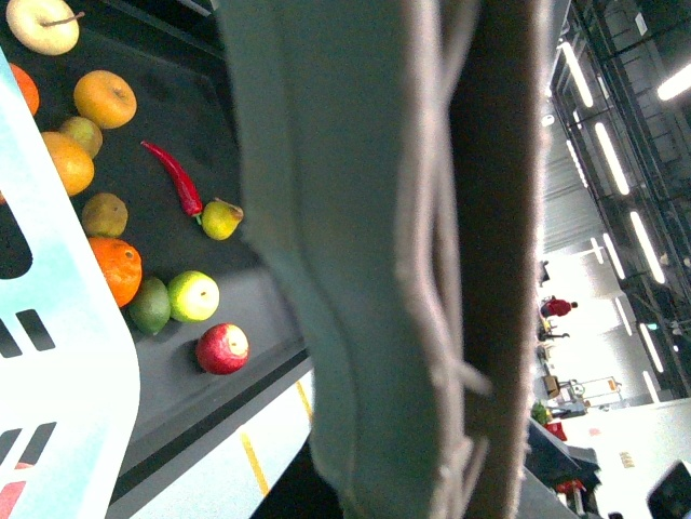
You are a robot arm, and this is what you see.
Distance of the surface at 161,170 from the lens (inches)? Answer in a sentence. The camera sees the surface at 161,170 at a depth of 29.5 in.
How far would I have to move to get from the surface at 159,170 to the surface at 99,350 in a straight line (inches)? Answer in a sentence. The actual distance between the surface at 159,170 and the surface at 99,350 is close to 23.6 in.
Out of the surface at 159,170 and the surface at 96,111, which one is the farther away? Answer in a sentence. Between the surface at 159,170 and the surface at 96,111, the more distant from the lens is the surface at 159,170.
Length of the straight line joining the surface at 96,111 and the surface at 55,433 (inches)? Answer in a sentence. The segment joining the surface at 96,111 and the surface at 55,433 has a length of 21.4 in.
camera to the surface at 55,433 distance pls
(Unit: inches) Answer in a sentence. From where the picture was taken, the surface at 55,433 is about 8.3 in away.
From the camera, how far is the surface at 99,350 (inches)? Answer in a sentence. Measured from the camera, the surface at 99,350 is 8.5 in away.
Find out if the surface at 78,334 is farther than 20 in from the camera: Nope
